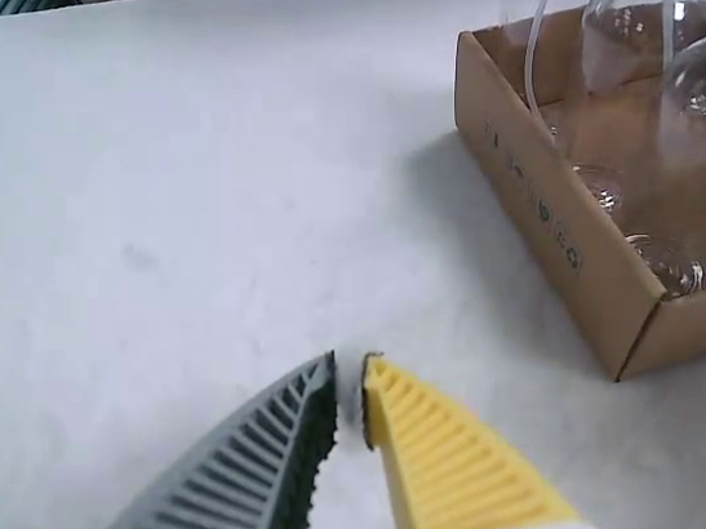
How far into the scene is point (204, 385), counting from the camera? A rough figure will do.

I'd estimate 9 inches.

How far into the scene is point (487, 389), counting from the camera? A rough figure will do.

I'd estimate 8 inches.

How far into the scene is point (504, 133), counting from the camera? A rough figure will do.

I'd estimate 9 inches.

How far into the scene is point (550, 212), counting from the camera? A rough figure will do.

I'd estimate 8 inches.

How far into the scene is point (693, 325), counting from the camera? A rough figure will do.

I'd estimate 7 inches.

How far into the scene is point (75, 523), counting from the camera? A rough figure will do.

I'd estimate 7 inches.

